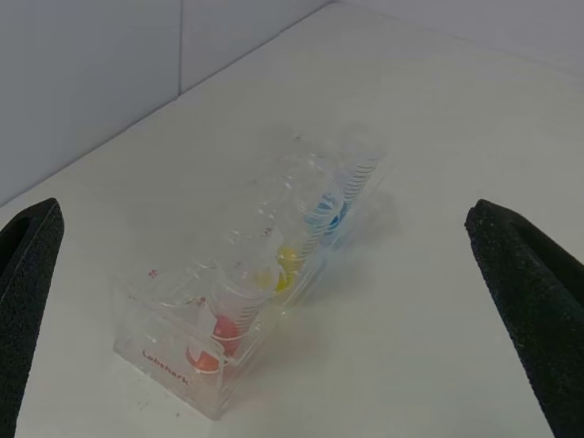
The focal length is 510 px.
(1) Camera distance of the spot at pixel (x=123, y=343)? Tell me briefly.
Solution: I'd estimate 329 mm.
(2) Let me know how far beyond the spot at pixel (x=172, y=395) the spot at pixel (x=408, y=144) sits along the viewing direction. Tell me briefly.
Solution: 253 mm behind.
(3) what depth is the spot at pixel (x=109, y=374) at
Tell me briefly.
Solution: Approximately 326 mm.
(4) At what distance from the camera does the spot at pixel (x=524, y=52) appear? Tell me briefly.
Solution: That's 787 mm.
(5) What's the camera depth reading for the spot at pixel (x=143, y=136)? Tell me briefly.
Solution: It's roughly 517 mm from the lens.
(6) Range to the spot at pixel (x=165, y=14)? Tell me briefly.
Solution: Roughly 508 mm.
